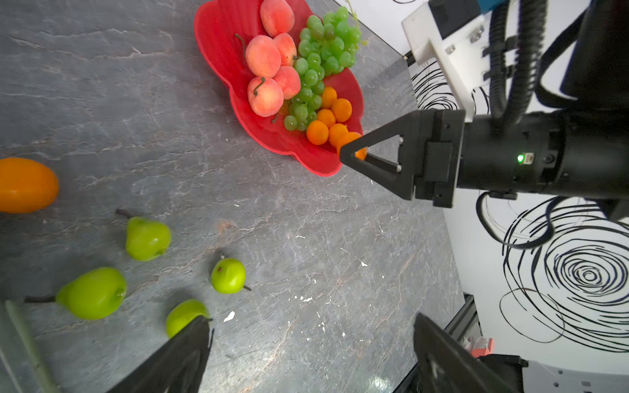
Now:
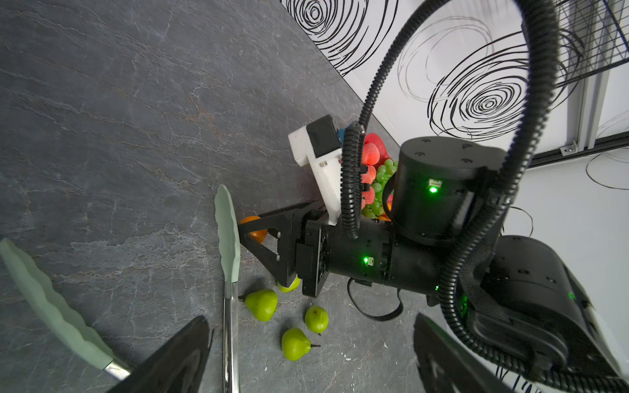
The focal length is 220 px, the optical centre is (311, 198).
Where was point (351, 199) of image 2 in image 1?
moved
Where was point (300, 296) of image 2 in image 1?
[197, 254]
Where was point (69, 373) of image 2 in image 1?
out of view
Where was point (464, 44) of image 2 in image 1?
out of view
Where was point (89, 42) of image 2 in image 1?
out of view
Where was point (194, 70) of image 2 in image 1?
out of view
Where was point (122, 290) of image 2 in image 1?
out of view
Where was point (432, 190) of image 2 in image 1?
out of view
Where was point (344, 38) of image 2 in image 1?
out of view
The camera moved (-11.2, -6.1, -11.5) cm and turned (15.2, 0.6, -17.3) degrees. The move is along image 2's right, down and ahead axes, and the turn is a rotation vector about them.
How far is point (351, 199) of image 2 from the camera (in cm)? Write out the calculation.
Match in image 1: it moved, so can't triangulate
Estimated depth ~ 15.6 cm
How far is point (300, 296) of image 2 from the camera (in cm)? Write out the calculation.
Match in image 1: (197, 254)
Lens distortion: small
Without the rotation = (197, 254) rotated by (-15.2, -0.6, 17.3) degrees = (162, 279)
Disparity in x = 162 - 300 = -138 px
Pixels from centre = 162 - 311 = -149 px
Depth = (focal length * move right - pixels from centre * move ahead) / disparity = (220 * (-11.2) - (-149) * (-11.5)) / (-138) = (-2464 - 1713.5) / (-138) = -4177.5 / (-138) = 30.3 cm
